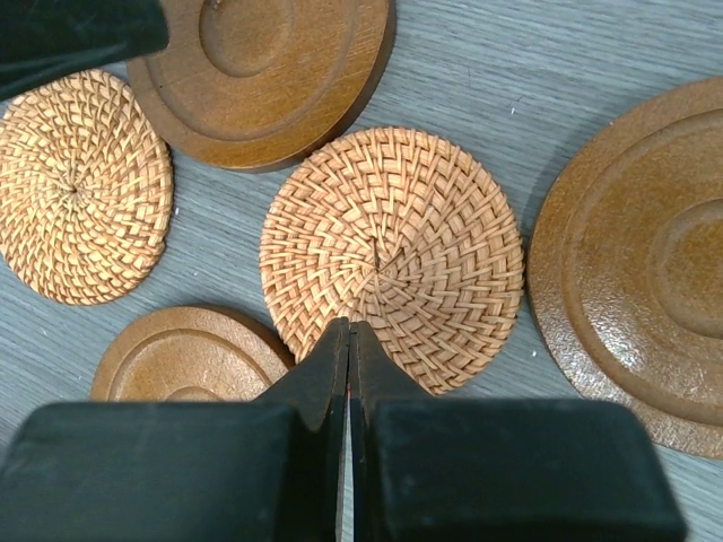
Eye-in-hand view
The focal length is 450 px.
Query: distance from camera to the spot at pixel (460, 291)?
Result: 15.2 centimeters
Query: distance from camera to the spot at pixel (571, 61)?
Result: 14.2 centimeters
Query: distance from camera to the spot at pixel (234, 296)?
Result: 18.4 centimeters
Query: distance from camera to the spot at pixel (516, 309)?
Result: 14.7 centimeters
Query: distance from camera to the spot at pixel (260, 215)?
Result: 17.8 centimeters
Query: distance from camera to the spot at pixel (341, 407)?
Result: 8.1 centimeters
